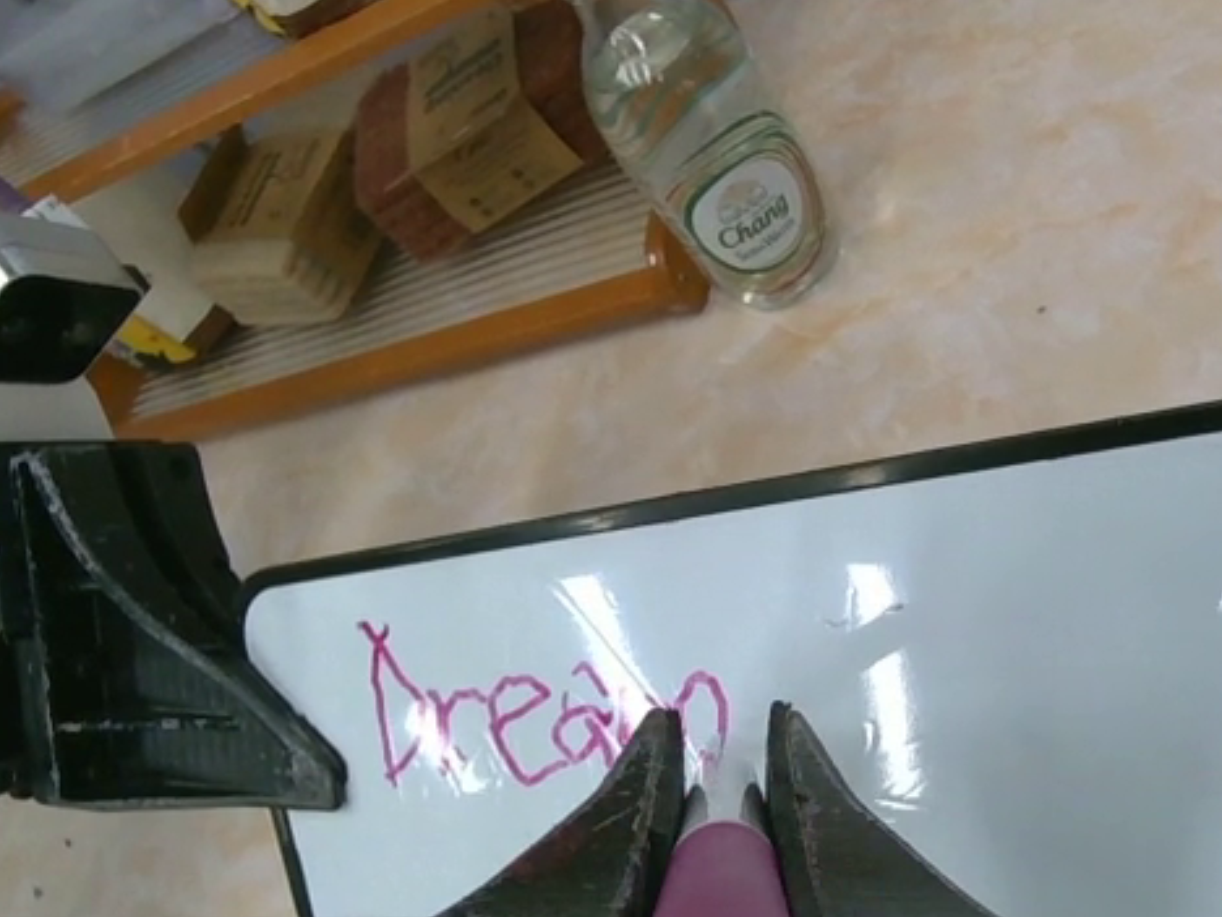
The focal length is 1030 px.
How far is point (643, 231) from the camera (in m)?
0.509
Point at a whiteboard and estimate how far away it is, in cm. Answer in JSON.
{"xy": [1168, 675], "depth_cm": 19.5}
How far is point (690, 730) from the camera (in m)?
0.238
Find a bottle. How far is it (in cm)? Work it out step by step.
Location: (688, 118)
Opposite edges: (617, 156), (759, 79)
Size in pixels = sqrt((759 - 617)^2 + (156 - 79)^2) = 162 px
Actual size ≈ 6.1 cm
Depth = focal length * actual size / size in pixels = 1030 * 6.1 / 162 = 38.8 cm
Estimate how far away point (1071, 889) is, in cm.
20.9
